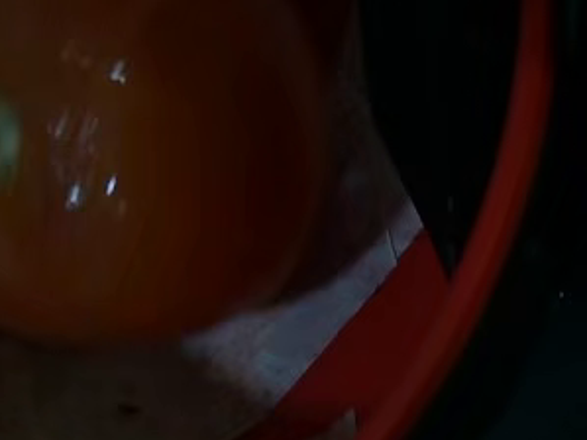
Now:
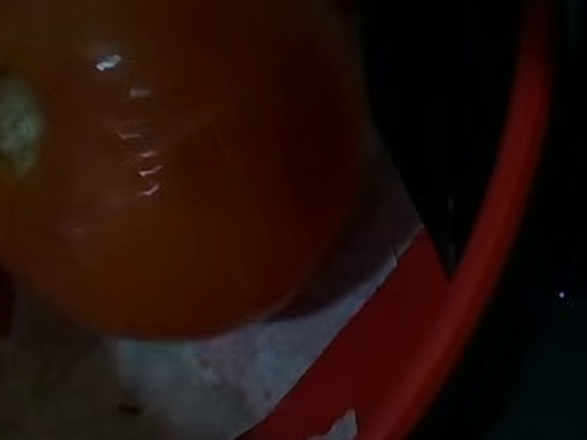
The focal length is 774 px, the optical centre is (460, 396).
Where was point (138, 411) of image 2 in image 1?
moved
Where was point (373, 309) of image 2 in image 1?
moved
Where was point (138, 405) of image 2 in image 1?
moved
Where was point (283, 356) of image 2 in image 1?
moved
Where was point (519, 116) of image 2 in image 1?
on the gripper
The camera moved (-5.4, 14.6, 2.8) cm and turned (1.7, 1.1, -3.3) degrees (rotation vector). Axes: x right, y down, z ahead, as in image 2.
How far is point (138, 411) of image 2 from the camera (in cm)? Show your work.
Match in image 1: it moved, so can't triangulate
Estimated depth ≈ 13.8 cm
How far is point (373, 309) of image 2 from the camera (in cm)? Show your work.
Match in image 1: it moved, so can't triangulate
Estimated depth ≈ 12.4 cm
